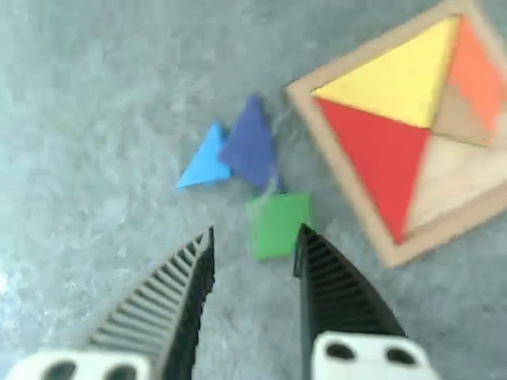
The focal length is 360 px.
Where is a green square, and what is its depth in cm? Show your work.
Location: (276, 224)
Edge pixels: (278, 193), (282, 256)
Apparent span = sqrt((282 - 278)^2 + (256 - 193)^2) = 63 px
Physical span: about 3.4 cm
Distance = focal length * physical span / apparent span = 360 * 3.4 / 63 = 19.4 cm
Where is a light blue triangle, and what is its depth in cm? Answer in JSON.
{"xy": [204, 157], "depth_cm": 19.8}
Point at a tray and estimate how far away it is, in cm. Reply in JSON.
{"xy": [467, 222], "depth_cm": 20.0}
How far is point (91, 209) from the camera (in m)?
0.205
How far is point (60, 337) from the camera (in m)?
0.218
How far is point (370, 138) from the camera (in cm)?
20.1
